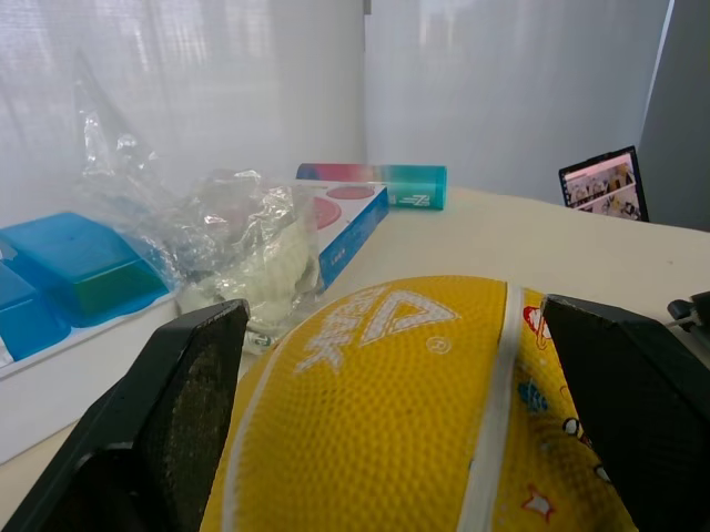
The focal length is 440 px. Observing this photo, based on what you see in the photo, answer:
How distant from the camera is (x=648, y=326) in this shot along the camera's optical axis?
0.07 meters

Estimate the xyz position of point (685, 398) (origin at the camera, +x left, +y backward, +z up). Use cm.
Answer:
(-4.6, -6.1, -1.9)

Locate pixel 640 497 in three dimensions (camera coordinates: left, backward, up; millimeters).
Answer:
(-45, -68, -37)

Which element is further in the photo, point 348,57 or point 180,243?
point 348,57

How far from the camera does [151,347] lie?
0.235ft

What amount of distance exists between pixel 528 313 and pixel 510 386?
0.03 meters

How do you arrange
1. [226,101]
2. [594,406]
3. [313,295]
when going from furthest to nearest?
[226,101], [313,295], [594,406]

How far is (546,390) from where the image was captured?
99 mm

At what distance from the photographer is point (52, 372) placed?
287 mm

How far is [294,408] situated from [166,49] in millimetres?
709

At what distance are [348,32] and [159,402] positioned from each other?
0.98m

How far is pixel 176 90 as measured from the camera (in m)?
0.68

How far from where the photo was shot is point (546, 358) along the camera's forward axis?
106mm

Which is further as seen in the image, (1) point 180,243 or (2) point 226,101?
(2) point 226,101

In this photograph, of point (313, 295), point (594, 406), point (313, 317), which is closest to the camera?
point (594, 406)

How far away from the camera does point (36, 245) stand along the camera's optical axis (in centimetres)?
34.6

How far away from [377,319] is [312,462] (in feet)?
0.15

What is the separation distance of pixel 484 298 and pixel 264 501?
7.8 centimetres

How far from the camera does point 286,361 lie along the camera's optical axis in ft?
0.39

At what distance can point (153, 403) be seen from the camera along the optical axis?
6.0 centimetres

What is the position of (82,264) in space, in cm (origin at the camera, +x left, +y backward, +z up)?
(19.8, -31.3, 0.0)

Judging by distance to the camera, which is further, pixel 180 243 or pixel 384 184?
pixel 384 184

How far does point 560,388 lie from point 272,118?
0.81 metres
